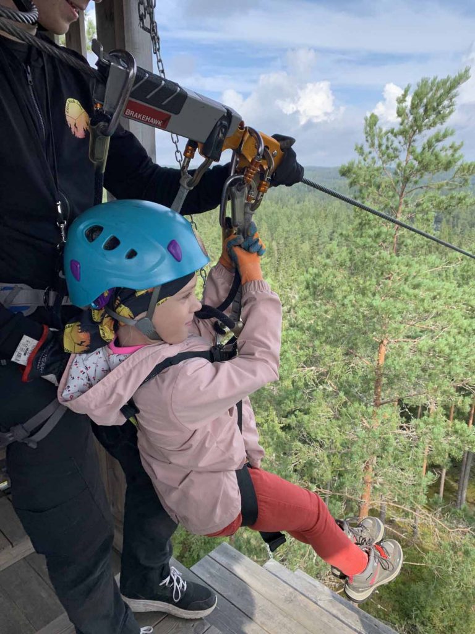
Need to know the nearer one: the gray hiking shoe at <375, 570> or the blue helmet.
The blue helmet
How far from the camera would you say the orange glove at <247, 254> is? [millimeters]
1176 millimetres
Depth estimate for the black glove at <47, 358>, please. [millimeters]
1040 millimetres
